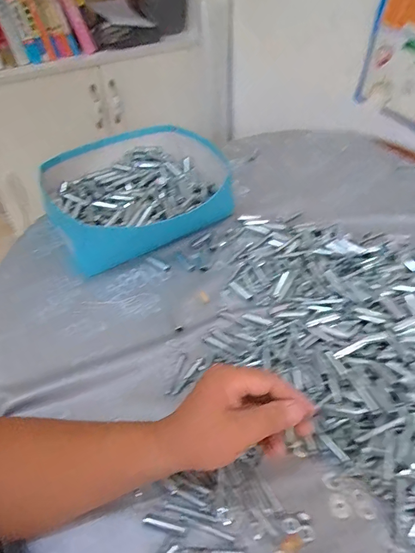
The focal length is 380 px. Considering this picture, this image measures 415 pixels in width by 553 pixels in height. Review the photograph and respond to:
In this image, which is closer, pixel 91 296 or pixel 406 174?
pixel 91 296

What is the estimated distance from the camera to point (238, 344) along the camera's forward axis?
490mm

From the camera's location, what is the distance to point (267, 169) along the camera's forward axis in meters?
0.770

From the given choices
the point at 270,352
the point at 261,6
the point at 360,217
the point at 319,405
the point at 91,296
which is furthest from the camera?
the point at 261,6

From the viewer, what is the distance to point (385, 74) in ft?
2.668

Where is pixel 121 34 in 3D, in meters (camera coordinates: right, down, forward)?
(-0.274, -0.775, 1.179)

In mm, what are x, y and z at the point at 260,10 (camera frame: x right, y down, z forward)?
(163, -819, 1146)

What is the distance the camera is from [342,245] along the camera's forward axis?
0.586 m

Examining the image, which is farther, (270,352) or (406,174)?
(406,174)

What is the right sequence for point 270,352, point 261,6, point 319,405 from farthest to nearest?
point 261,6 > point 270,352 > point 319,405

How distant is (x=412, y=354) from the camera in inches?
18.36

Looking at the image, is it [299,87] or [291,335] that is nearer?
[291,335]

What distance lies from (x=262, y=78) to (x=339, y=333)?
104.5cm

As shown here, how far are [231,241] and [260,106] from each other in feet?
2.713

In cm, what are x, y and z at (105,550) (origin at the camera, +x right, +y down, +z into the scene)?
(-9.2, 24.7, 34.7)

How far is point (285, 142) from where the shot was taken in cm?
83.9

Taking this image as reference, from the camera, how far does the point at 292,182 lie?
2.411ft

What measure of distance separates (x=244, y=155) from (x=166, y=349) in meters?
0.491

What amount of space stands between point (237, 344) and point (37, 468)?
256 millimetres

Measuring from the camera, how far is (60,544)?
0.349 m

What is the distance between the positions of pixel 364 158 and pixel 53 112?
3.008ft

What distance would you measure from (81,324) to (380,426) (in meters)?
0.380

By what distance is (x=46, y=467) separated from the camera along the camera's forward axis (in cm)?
34.6
